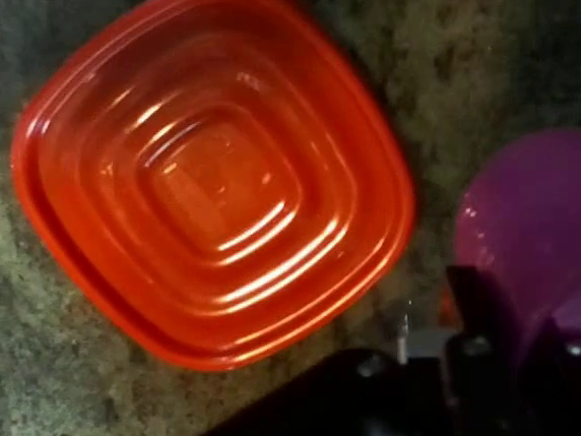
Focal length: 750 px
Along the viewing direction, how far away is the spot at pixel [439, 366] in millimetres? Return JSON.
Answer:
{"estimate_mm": 129}
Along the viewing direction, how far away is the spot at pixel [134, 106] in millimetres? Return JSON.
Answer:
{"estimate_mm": 323}
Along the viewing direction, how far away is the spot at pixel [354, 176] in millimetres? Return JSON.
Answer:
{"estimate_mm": 325}
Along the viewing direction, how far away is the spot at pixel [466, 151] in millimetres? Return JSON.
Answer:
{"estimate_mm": 324}
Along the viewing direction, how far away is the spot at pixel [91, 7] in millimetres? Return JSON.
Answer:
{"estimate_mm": 321}
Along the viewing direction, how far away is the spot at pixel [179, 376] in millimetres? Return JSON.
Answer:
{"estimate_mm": 370}
